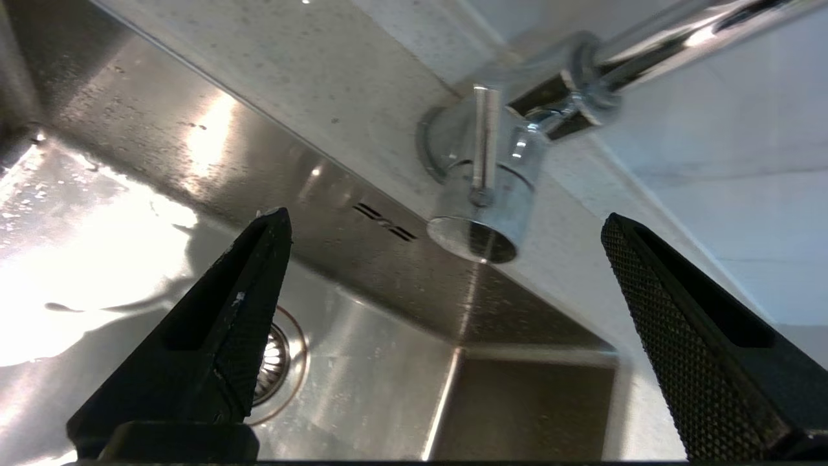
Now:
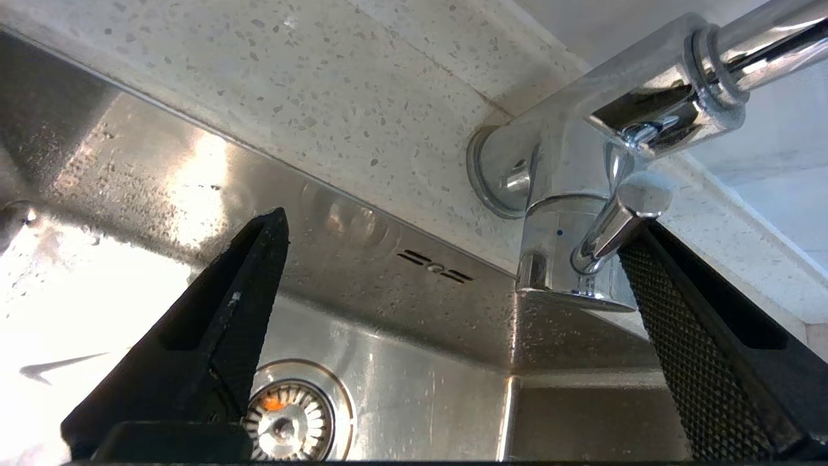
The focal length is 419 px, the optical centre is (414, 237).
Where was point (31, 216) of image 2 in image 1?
[40, 137]
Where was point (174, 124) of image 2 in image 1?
[176, 68]
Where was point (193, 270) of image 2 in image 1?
[179, 209]
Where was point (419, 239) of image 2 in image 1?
[370, 193]
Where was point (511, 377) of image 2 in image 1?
[458, 347]
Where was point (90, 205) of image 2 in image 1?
[94, 133]
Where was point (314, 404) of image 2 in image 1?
[274, 343]
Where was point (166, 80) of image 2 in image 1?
[171, 29]
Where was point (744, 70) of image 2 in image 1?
[612, 78]
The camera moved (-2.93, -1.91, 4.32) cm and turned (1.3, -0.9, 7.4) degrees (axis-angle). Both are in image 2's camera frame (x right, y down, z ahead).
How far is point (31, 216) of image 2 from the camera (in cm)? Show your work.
Match in image 1: (40, 137)
Lens distortion: small
Corrected for the turn = (40, 137) rotated by (-1.3, 0.9, -7.4) degrees = (44, 196)
Disparity in y = 196 - 216 = -20 px
Pixels from centre = 196 - 237 = -41 px
Depth = (focal length * move down - pixels from centre * move ahead) / disparity = (419 * (-1.91) - (-41) * 4.32) / (-20) = (-800.29 - (-177.12)) / (-20) = -623.17 / (-20) = 31.2 cm
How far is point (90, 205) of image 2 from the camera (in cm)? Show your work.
Match in image 1: (94, 133)
Lens distortion: small
Corrected for the turn = (94, 133) rotated by (-1.3, 0.9, -7.4) degrees = (96, 185)
Disparity in y = 185 - 205 = -20 px
Pixels from centre = 185 - 237 = -52 px
Depth = (focal length * move down - pixels from centre * move ahead) / disparity = (419 * (-1.91) - (-52) * 4.32) / (-20) = (-800.29 - (-224.64)) / (-20) = -575.65 / (-20) = 28.8 cm
